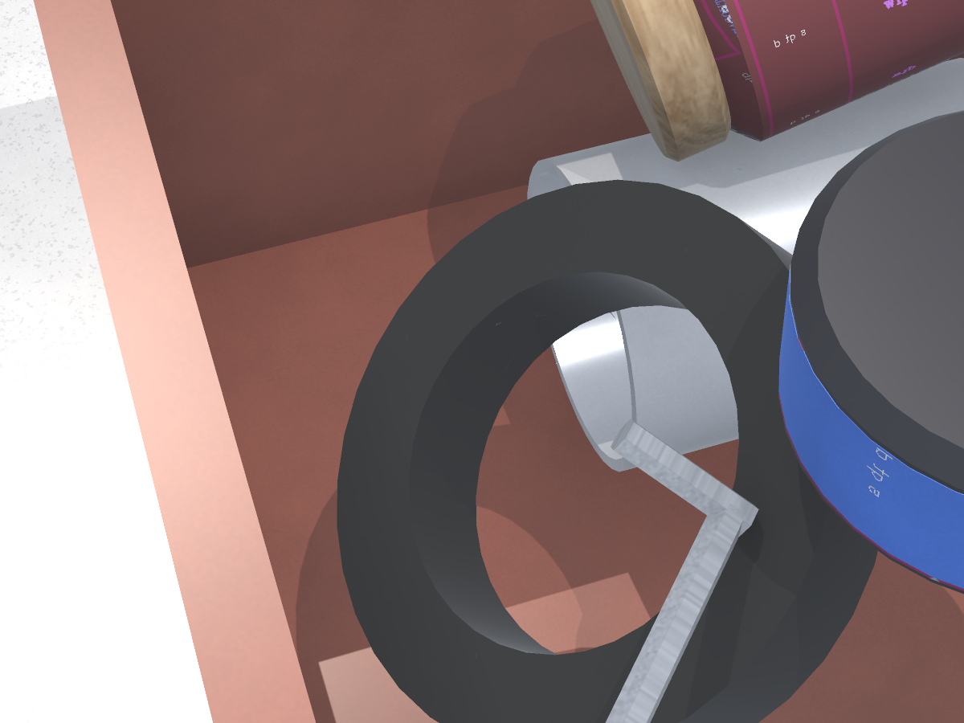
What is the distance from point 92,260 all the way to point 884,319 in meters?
0.294

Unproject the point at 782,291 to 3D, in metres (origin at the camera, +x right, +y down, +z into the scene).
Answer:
(0.055, -0.013, 0.320)

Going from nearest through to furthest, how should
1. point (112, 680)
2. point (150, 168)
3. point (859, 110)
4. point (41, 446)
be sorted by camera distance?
point (150, 168), point (859, 110), point (112, 680), point (41, 446)

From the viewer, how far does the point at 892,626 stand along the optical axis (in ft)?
1.429

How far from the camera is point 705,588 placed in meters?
0.299

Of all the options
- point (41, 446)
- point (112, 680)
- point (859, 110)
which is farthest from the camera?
point (41, 446)

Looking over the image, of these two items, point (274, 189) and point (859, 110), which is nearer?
point (859, 110)

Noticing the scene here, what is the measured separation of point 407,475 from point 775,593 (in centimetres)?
8.8

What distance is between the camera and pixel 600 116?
0.503 metres

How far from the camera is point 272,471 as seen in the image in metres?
0.461

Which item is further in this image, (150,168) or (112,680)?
(112,680)

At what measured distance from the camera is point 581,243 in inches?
13.78

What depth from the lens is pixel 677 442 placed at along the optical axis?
1.302 feet

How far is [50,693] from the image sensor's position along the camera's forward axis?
428mm

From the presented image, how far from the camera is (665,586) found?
44.2 centimetres

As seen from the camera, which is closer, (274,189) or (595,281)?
(595,281)

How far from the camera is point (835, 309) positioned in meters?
0.272

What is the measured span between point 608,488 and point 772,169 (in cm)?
10.8

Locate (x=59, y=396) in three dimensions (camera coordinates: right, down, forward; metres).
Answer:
(-0.116, 0.010, 0.478)

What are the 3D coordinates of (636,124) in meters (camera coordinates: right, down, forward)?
(0.045, -0.070, 0.511)

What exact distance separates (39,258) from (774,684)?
0.276m

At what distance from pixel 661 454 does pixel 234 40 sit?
7.39 inches
